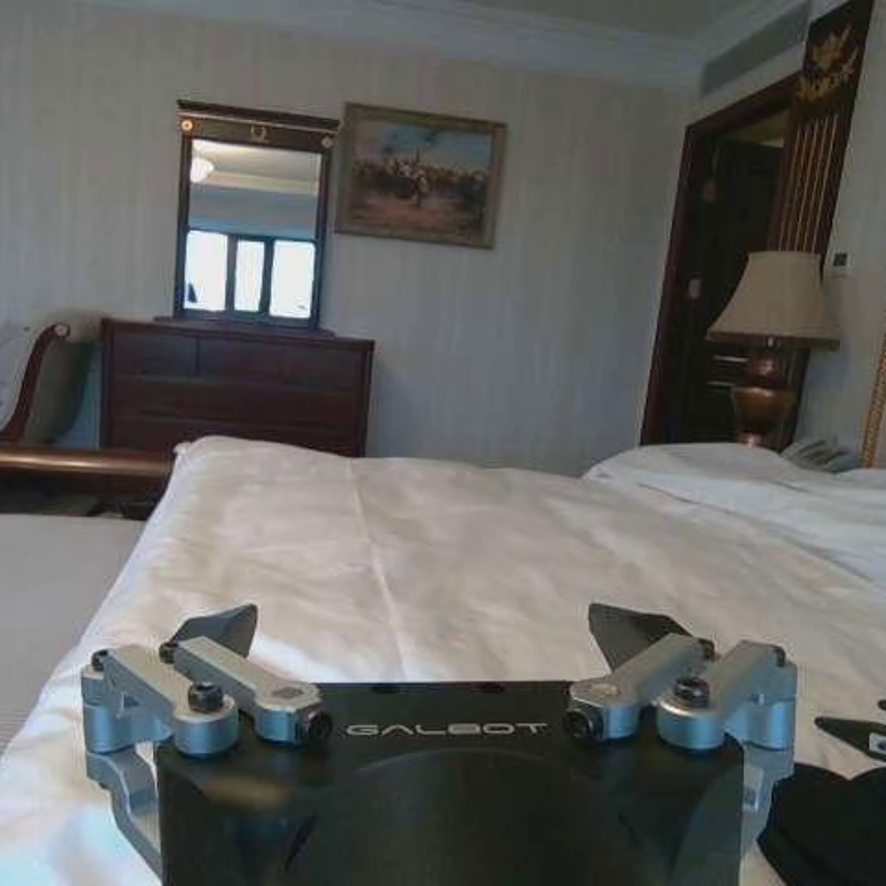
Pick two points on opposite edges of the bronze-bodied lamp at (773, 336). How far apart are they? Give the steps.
Physical size ≈ 56.5 cm
Edge pixels: (735, 406), (817, 257)
Size in the image = √((817 − 735)² + (406 − 257)²) = 170 px
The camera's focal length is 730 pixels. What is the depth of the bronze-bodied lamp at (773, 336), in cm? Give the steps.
Depth = focal length × physical size / size in the image = 730 × 56.5 / 170 = 242.6 cm
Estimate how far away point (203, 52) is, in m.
3.338
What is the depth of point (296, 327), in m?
3.535
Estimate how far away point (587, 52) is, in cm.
358.6
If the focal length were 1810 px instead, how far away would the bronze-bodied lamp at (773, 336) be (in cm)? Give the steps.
Depth = focal length × physical size / size in the image = 1810 × 56.5 / 170 = 601.6 cm
